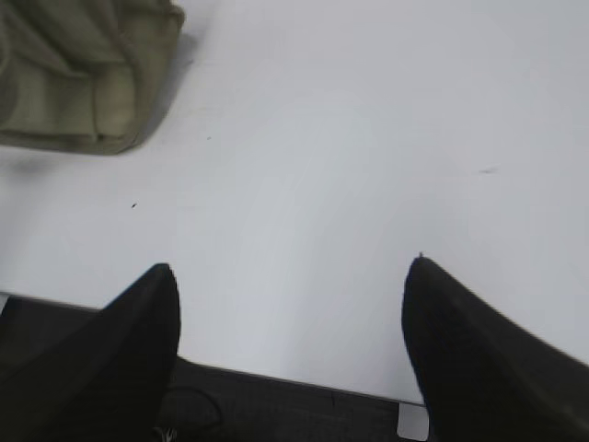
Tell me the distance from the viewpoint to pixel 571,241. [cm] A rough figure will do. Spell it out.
Thirty-five centimetres.

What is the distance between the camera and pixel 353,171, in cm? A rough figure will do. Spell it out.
Thirty-nine centimetres.

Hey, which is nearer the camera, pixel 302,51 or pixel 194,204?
Pixel 194,204.

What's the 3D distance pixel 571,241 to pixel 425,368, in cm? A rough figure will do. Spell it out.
Thirty-one centimetres.

